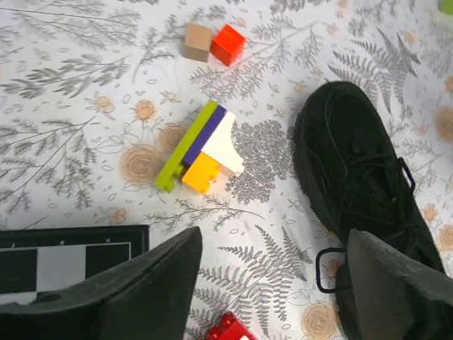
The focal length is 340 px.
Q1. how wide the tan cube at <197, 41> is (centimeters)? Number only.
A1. 2.6

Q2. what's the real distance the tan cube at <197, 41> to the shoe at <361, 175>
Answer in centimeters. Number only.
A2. 20.5

